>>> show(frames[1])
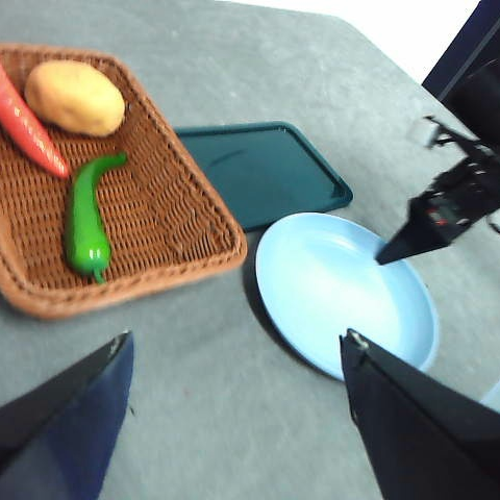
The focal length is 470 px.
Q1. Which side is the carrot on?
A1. Left.

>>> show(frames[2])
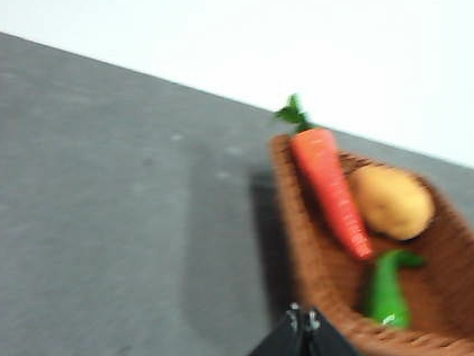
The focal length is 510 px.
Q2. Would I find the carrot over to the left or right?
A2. Right.

